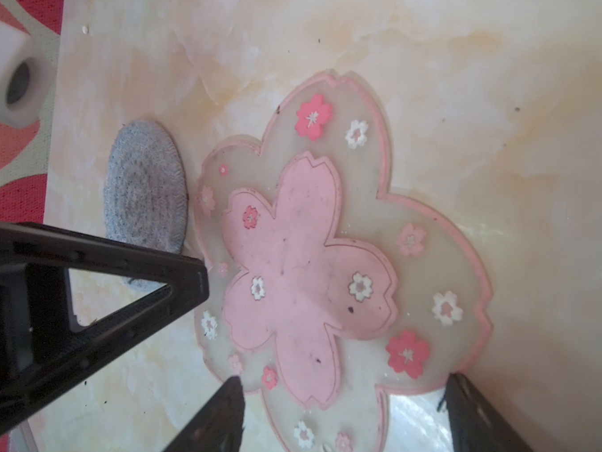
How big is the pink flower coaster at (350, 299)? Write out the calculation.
Real span ≈ 13.6 cm
Opposite edges: (225, 140), (406, 393)
Apparent span = √((406 - 225)² + (393 - 140)²) = 311 px
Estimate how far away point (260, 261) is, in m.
0.143
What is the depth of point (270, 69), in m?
0.138
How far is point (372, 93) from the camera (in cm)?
11.1
